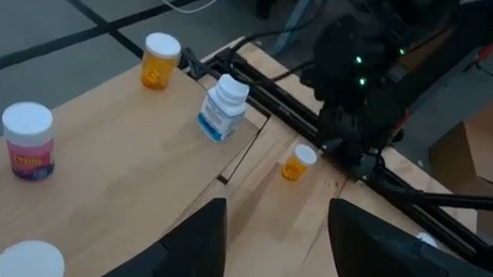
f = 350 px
If the white bottle located at 224,106 were removed, would the number of items to the left of the gripper, from the camera's view, go down? yes
Would a hand coming straight in from the left edge of the frame pass the white bottle located at 224,106's horizontal position before reaching the pinkish medicine bottle located at 27,116's? no
If this photo were flipped vertically, would the pinkish medicine bottle located at 27,116 appear on the left or right side of the gripper? left
